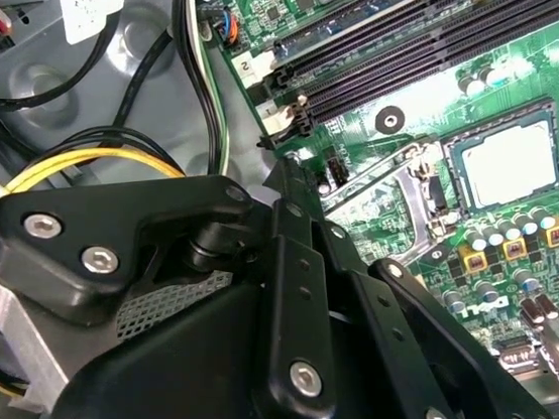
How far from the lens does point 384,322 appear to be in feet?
0.292

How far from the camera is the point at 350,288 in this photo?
101 millimetres

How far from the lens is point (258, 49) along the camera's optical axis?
150 mm

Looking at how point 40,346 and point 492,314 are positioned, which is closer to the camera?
point 40,346

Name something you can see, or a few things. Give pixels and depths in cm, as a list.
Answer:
- cpu [510, 164]: 16.7 cm

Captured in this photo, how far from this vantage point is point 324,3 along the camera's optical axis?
0.461ft

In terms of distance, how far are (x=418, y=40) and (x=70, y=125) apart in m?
0.151

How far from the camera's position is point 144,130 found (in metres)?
0.178

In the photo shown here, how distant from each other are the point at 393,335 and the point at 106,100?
153 millimetres

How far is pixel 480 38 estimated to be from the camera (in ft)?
0.476

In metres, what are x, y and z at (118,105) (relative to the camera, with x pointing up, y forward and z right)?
(0.046, 0.173, -0.071)

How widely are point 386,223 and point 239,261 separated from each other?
0.100 meters

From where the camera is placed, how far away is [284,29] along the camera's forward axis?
147 mm

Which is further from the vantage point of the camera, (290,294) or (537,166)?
(537,166)

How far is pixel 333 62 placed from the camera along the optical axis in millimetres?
153

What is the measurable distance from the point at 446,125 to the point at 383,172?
3.1cm

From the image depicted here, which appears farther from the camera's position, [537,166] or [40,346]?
[537,166]

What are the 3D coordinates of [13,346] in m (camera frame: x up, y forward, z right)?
(-0.025, 0.069, -0.048)
